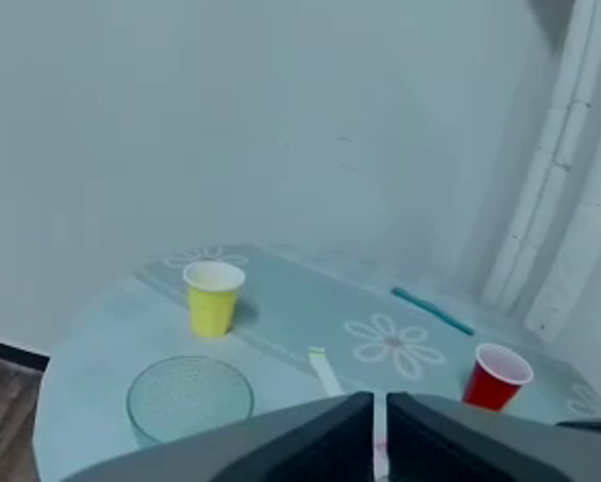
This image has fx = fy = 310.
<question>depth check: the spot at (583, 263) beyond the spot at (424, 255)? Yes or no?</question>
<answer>no</answer>
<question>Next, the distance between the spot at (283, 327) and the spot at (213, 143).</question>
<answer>about 0.579 m</answer>
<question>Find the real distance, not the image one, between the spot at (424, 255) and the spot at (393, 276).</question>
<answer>about 0.344 m</answer>
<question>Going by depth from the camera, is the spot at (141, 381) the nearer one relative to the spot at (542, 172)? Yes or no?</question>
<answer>yes</answer>
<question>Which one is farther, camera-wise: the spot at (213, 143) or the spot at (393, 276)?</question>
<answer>the spot at (213, 143)</answer>
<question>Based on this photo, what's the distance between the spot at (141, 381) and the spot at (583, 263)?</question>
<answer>about 0.726 m</answer>
